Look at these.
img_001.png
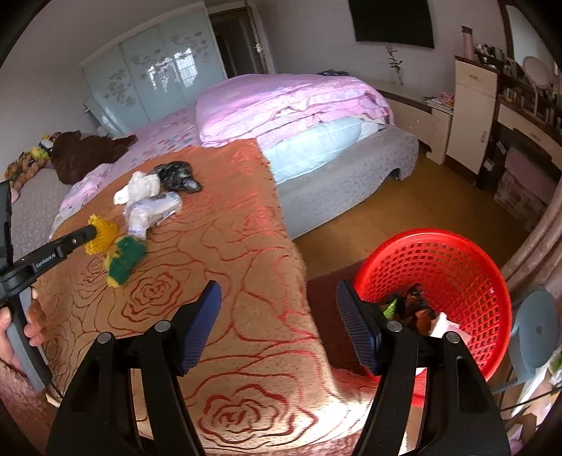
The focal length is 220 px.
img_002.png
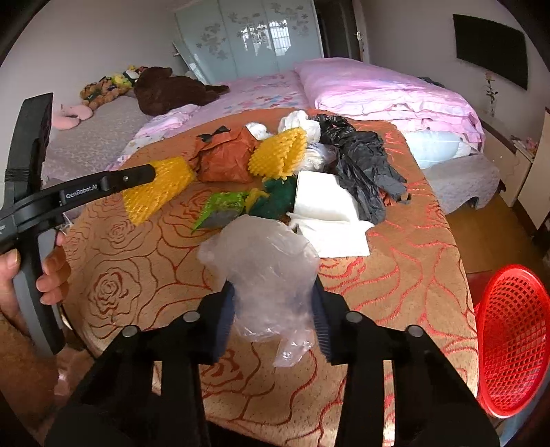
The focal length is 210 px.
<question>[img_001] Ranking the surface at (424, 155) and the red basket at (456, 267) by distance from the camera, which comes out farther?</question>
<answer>The surface at (424, 155)</answer>
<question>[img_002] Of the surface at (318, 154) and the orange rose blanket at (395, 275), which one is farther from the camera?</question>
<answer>The surface at (318, 154)</answer>
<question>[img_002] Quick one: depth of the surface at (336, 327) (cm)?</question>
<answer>About 7.4 cm</answer>
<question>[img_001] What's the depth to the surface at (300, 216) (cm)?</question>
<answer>About 89.0 cm</answer>
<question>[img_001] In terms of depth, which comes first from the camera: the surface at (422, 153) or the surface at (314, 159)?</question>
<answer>The surface at (314, 159)</answer>
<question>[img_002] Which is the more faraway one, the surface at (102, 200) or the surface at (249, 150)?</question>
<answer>The surface at (102, 200)</answer>
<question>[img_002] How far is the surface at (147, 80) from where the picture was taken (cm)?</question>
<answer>About 110.7 cm</answer>
